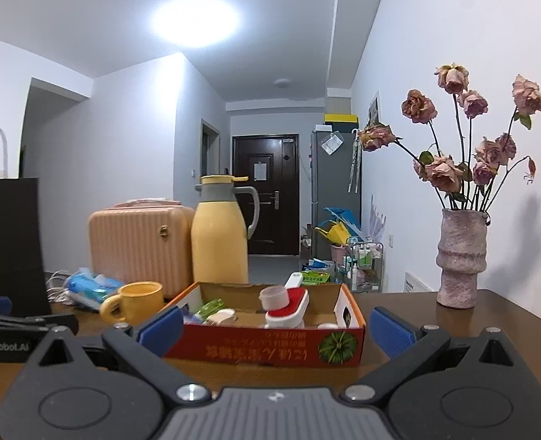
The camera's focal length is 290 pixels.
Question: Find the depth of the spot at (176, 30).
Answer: 236 cm

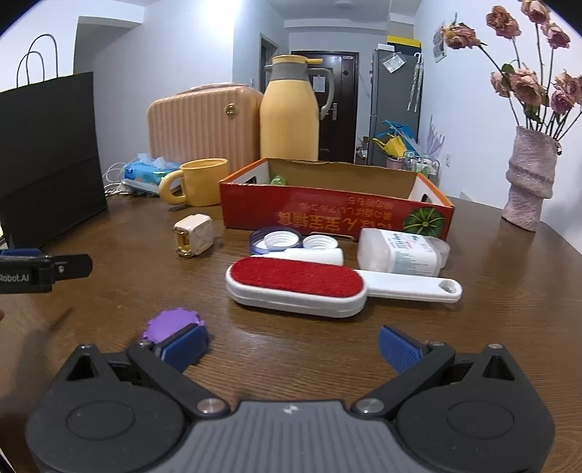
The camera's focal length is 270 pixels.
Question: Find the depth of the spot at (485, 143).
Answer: 102 cm

